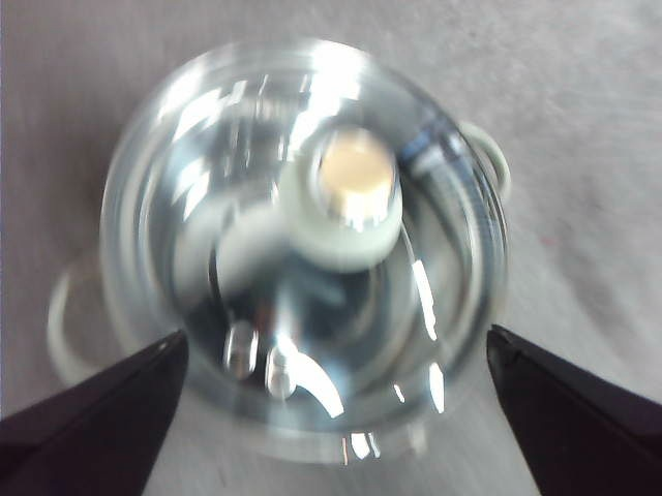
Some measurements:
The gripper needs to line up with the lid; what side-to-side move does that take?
left: 20 millimeters

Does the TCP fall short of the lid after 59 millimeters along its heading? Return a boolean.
true

